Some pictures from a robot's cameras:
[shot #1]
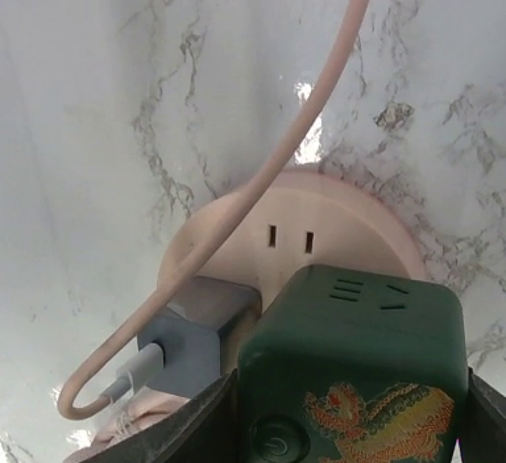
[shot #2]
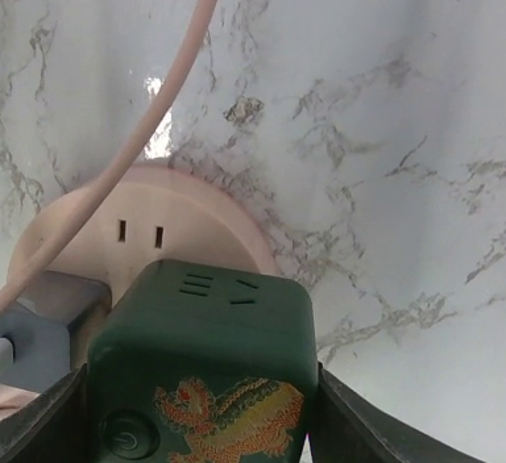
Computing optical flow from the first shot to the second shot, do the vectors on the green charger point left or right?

left

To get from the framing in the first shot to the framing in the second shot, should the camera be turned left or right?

right

